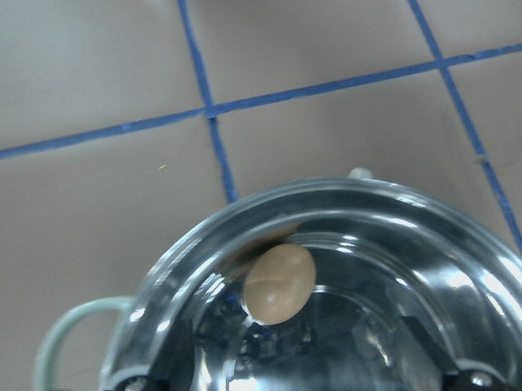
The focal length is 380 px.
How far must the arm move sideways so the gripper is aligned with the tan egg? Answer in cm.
left: 0.2 cm
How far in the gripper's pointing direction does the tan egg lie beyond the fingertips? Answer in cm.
roughly 9.2 cm
